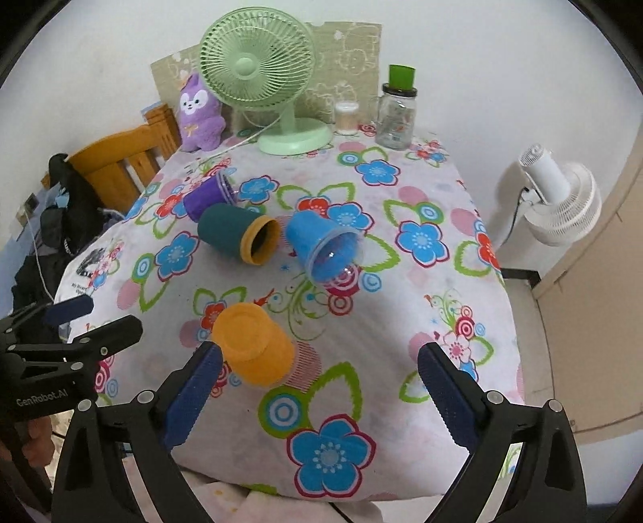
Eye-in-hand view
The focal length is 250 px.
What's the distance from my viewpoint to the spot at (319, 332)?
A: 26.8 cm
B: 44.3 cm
A
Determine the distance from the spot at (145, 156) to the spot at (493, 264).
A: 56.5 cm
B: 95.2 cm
B
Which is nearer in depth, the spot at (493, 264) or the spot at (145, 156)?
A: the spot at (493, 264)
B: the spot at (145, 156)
A
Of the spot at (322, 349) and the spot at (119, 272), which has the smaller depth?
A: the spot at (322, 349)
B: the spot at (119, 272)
A
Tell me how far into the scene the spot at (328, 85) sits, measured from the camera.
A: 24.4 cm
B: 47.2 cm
B
